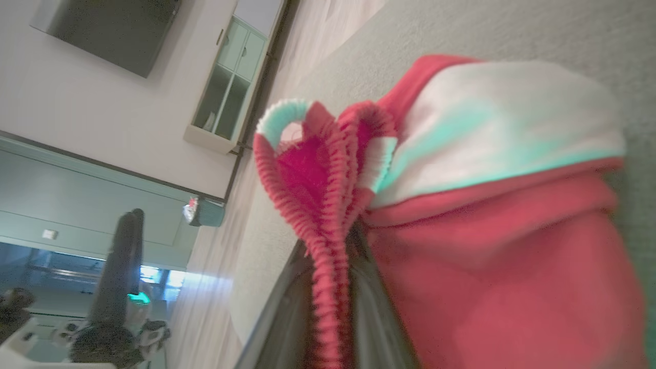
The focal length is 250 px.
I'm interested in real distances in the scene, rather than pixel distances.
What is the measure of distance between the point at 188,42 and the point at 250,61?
0.600 metres

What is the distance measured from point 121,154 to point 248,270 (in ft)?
7.034

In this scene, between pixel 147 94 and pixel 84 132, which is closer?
pixel 84 132

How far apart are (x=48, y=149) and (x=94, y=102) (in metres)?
0.451

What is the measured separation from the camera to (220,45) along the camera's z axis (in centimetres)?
194.6

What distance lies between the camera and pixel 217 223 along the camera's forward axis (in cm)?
209.8

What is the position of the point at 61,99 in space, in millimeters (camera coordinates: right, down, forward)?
(-1894, -752, 1690)

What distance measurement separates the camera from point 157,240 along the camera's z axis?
2237 millimetres

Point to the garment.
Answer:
(487, 230)

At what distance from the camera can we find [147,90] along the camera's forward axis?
6.470 ft

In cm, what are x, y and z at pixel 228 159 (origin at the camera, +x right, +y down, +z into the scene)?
(-92.2, -41.9, 232.4)

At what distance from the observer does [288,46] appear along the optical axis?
2171 mm

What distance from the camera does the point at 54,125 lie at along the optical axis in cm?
167.8

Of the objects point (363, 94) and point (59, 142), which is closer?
point (363, 94)

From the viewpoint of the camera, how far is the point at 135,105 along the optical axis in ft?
6.313

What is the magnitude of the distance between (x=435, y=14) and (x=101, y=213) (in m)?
2.666

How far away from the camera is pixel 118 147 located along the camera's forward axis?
6.161 feet

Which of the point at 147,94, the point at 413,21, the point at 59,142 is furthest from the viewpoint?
the point at 147,94
